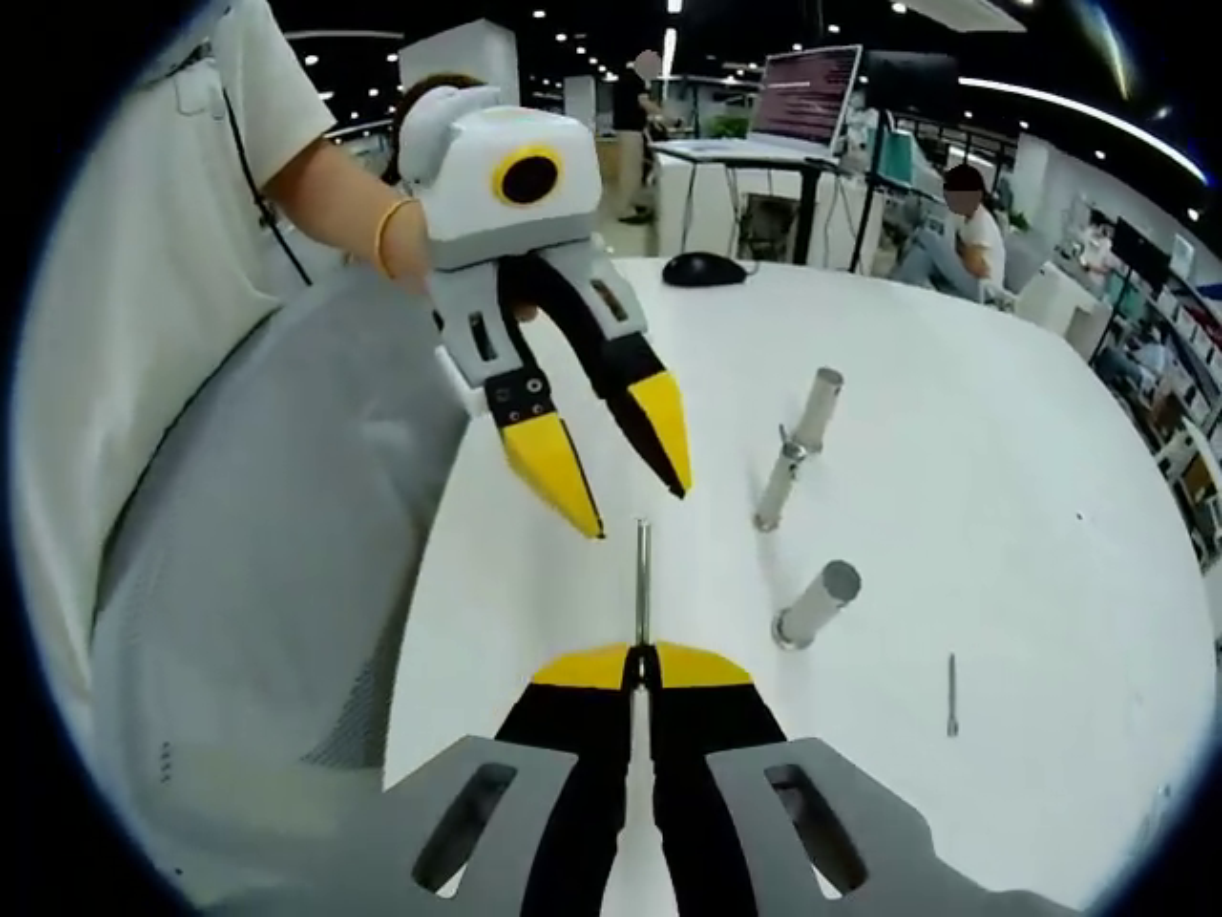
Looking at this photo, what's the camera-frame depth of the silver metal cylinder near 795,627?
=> about 0.176 m
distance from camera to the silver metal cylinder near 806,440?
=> about 0.273 m
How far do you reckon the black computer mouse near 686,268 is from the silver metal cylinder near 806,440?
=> about 0.294 m
